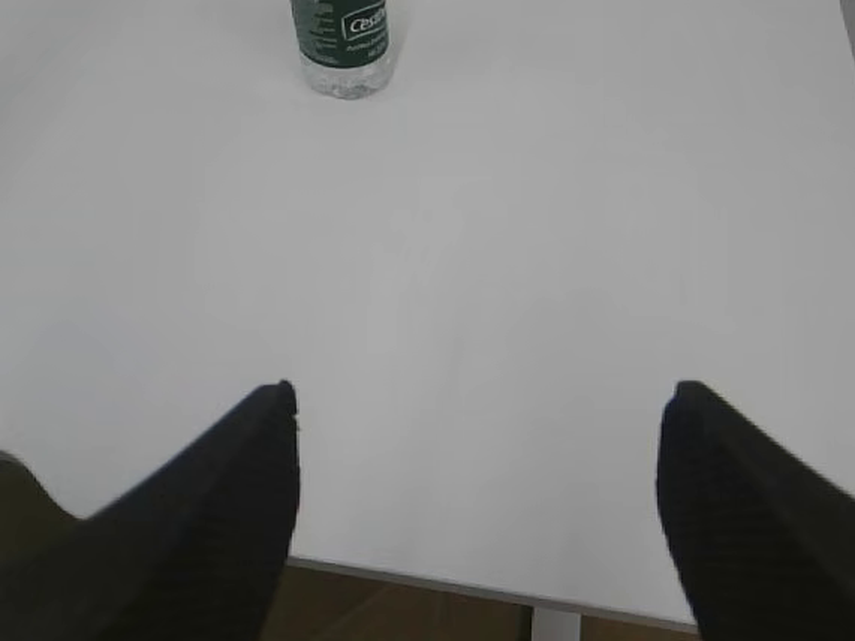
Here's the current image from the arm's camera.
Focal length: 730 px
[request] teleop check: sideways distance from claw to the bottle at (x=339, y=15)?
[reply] Looks like 74 millimetres left.
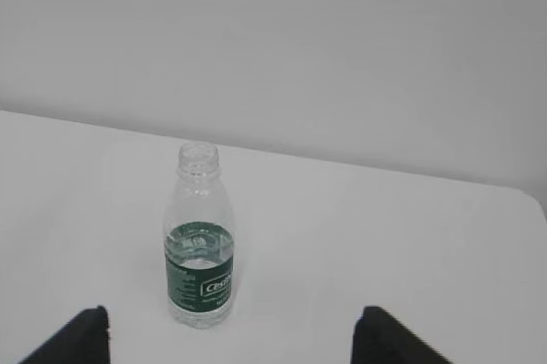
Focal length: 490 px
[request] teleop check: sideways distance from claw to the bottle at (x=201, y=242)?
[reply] Looks like 17 millimetres left.
